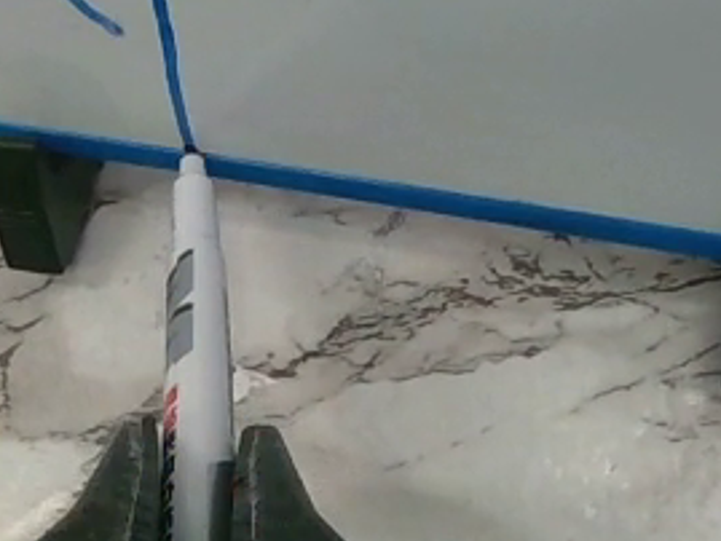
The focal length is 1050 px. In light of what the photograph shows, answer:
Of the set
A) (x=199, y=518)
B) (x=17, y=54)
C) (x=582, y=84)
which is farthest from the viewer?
(x=17, y=54)

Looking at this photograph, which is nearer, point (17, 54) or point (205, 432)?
point (205, 432)

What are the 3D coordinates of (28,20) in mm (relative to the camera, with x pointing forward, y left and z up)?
(184, 59, 45)

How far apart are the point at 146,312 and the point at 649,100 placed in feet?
0.359

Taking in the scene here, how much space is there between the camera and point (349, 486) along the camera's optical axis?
0.659 feet

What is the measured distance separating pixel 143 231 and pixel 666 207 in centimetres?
10.6

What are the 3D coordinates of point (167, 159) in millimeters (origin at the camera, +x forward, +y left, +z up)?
(203, 38, 22)

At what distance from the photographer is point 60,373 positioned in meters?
0.217

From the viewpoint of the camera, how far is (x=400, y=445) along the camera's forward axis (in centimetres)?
20.2

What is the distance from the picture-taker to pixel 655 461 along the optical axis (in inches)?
7.63

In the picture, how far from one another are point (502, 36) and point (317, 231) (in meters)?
0.069

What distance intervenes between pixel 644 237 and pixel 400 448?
5.9 cm

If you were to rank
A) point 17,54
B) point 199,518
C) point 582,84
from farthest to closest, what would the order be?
point 17,54, point 582,84, point 199,518

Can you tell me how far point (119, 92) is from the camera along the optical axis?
19.2cm

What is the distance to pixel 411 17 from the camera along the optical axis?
16.1 cm

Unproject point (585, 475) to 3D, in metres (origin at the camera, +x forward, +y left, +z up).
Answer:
(0.195, -0.041, -0.038)

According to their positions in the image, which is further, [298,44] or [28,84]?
[28,84]

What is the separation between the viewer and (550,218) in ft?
0.613

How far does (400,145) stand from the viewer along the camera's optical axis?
183 millimetres

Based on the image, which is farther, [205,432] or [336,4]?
[336,4]

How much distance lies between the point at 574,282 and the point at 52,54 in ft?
0.350

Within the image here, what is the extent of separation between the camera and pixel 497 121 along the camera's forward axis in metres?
0.173

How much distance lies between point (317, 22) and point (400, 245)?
5.9cm
